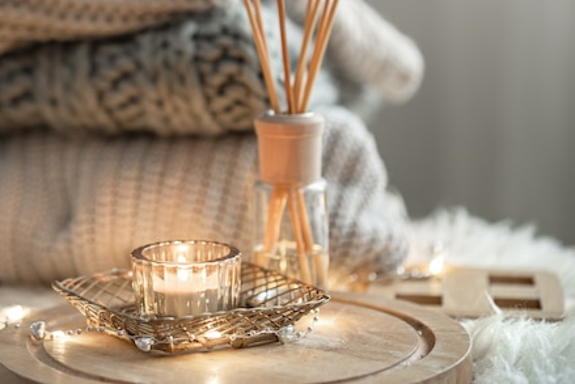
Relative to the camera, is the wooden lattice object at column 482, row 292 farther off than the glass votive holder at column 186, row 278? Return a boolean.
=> True
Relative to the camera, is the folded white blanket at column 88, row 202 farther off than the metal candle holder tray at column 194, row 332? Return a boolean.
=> True
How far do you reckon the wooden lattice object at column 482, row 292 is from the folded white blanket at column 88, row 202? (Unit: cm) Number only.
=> 25.8
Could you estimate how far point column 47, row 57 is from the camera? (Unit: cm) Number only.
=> 102.2
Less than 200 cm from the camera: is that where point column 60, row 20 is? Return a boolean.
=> True
